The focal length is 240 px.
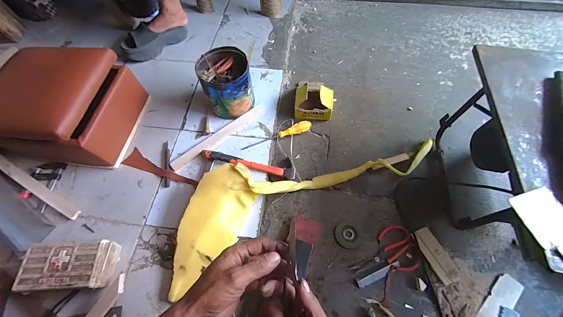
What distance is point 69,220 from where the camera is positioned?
1.979 ft

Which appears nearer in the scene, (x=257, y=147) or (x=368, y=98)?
(x=257, y=147)

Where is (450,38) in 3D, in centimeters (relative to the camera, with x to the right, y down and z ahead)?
(65.2, -46.4, 91.8)

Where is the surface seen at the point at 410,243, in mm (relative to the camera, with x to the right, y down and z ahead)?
(315, 206, 578)

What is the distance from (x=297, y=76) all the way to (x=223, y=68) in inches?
11.29

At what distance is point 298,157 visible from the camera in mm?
704

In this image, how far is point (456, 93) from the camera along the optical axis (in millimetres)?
790

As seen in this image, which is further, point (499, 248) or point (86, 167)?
point (86, 167)

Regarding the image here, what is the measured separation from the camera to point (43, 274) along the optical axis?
487mm

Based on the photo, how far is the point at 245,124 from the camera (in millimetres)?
747

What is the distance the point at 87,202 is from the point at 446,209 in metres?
0.94

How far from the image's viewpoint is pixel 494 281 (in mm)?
536

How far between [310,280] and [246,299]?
0.15 metres

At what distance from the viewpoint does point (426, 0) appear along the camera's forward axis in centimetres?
101.3

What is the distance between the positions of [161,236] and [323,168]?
0.46 metres

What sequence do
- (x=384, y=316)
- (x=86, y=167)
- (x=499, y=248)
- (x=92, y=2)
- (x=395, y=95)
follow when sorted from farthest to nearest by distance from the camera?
(x=92, y=2) → (x=395, y=95) → (x=86, y=167) → (x=499, y=248) → (x=384, y=316)

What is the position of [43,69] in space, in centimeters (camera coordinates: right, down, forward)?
(-64.5, -24.1, 64.2)

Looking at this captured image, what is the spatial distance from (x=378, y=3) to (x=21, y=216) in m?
1.41

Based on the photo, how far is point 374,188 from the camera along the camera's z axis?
664mm

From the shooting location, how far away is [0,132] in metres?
0.61

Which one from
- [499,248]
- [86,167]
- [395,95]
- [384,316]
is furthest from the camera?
[395,95]

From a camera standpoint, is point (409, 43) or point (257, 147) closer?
point (257, 147)

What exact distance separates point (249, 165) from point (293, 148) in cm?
14.2
